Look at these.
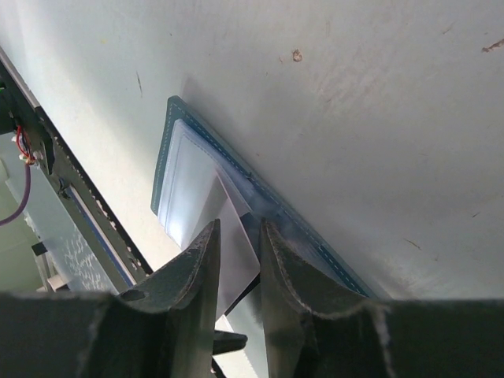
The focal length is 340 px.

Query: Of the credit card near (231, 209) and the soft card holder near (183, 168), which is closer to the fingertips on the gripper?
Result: credit card
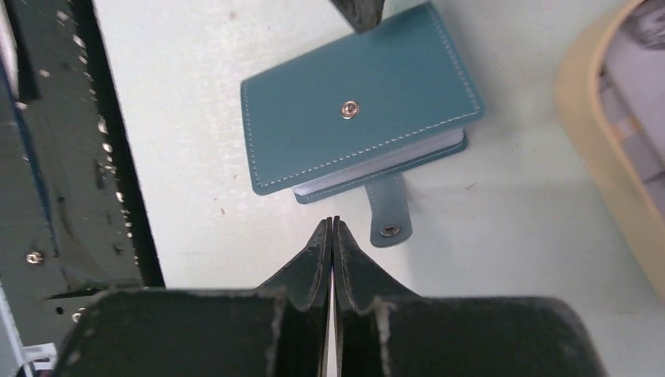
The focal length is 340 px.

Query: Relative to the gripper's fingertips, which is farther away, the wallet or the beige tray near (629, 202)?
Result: beige tray
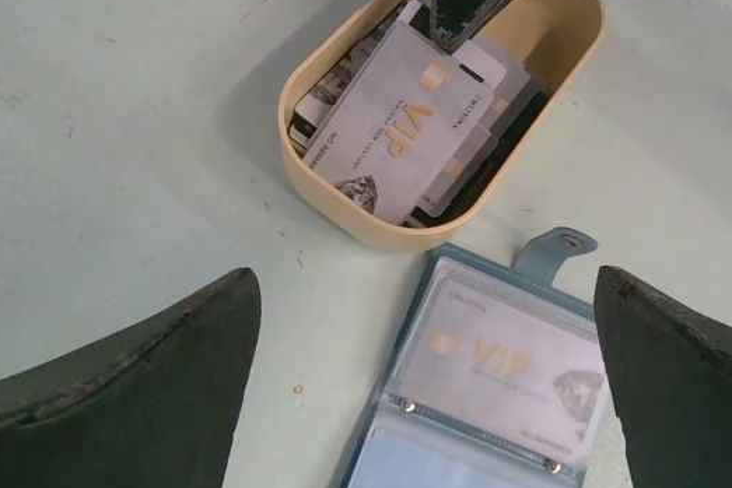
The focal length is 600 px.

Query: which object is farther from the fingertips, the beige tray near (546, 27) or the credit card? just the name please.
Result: beige tray
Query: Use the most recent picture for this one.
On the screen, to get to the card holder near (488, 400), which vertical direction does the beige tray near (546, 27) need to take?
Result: down
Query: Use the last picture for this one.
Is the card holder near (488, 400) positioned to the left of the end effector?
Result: Nope.
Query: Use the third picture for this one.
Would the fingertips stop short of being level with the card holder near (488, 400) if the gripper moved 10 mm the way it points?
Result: Yep.
